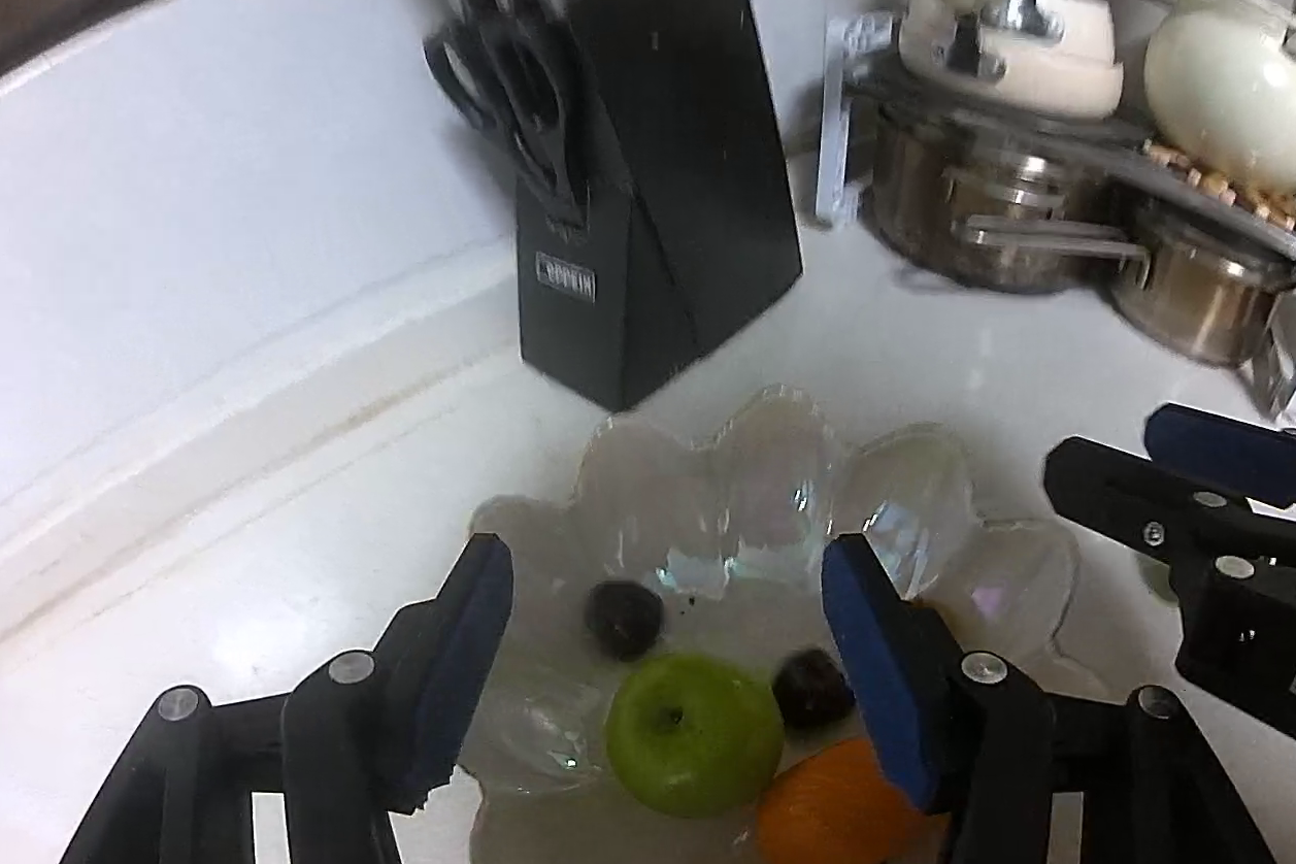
### If a scanner bar swept this photo starting at its right side, which would it pass over later, the orange at pixel (831,817) or the dark purple round fruit at pixel (625,611)?
(A) the dark purple round fruit
(B) the orange
(A) the dark purple round fruit

### In the camera's view, should the gripper head left or right to get from the orange at pixel (831,817) to the dark purple round fruit at pixel (625,611)?
(A) right
(B) left
(B) left

